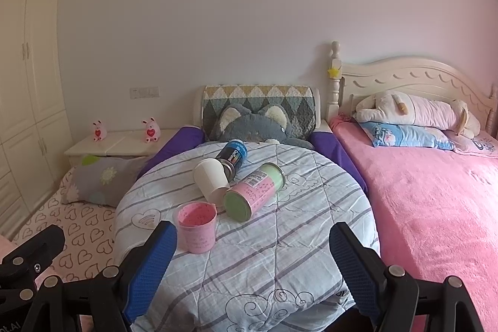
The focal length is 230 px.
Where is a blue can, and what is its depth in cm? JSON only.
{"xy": [234, 153], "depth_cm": 57.0}
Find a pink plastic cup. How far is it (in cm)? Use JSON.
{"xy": [194, 218], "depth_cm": 35.9}
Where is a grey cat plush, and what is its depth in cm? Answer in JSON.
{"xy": [269, 125], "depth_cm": 121.1}
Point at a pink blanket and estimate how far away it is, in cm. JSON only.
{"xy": [438, 202], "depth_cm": 65.1}
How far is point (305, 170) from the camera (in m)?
0.593
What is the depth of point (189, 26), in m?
1.299
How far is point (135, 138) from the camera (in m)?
1.516
